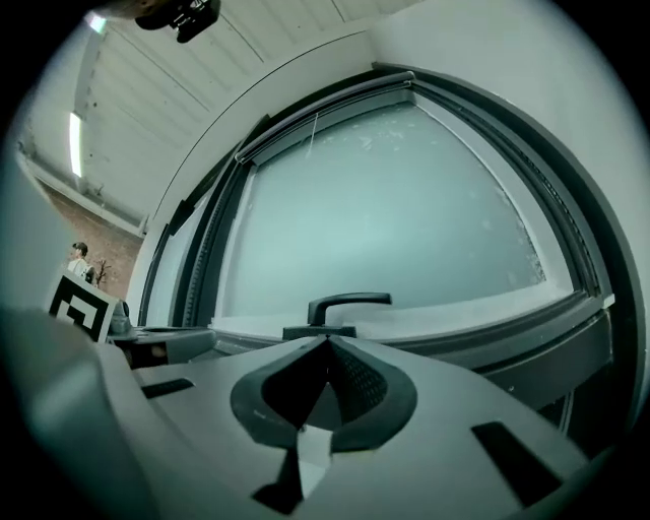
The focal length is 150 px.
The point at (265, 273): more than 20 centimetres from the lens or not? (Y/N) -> Y.
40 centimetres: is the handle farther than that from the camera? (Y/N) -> N.
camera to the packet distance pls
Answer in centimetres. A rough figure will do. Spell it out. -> No packet in view.
